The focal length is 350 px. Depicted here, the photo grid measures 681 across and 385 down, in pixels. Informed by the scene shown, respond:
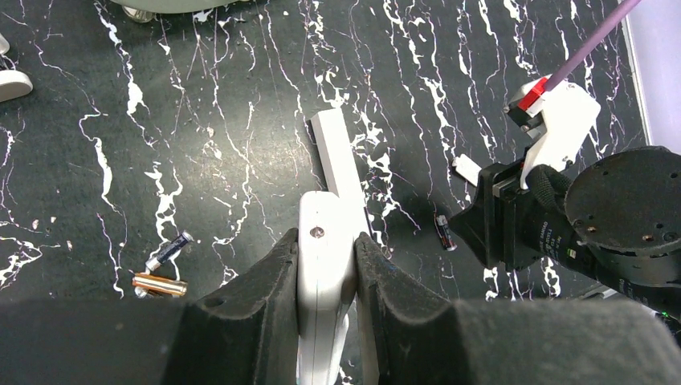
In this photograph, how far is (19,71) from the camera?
0.27m

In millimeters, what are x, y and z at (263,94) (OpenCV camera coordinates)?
(-69, -100, 342)

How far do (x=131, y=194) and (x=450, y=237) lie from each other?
33.3 centimetres

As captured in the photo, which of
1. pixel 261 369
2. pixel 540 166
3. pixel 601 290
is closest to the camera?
pixel 261 369

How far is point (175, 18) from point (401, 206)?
0.29 m

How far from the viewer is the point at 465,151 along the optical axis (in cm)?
42.8

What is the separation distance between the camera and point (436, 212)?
1.339ft

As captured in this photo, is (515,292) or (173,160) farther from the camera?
(515,292)

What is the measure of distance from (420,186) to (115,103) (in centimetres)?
31.4

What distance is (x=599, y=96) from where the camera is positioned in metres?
0.53

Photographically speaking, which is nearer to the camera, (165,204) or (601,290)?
(165,204)

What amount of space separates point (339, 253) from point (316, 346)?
0.03m

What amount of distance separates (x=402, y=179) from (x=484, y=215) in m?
0.11

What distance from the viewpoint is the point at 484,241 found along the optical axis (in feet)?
1.07

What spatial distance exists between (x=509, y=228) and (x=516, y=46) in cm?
31.6

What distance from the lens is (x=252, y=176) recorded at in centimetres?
33.4

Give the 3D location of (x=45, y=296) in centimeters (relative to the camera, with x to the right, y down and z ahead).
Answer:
(-22.8, 8.0, 27.1)

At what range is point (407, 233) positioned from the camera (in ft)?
1.29

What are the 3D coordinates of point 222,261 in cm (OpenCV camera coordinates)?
(-10.4, 6.1, 32.0)

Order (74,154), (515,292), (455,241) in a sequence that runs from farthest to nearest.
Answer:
(515,292) > (455,241) > (74,154)

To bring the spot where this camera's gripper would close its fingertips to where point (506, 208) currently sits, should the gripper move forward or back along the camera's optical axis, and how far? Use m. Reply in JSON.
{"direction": "forward", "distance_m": 0.123}

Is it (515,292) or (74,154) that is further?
(515,292)

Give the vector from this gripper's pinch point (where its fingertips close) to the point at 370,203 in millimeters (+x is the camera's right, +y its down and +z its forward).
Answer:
(42, -10, 228)

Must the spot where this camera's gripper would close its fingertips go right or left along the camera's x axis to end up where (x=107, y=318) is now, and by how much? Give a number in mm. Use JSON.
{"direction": "left", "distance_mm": 19}

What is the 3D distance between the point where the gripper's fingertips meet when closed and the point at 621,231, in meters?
0.14

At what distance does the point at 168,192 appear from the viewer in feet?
1.01

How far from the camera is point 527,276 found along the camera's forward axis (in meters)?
0.46
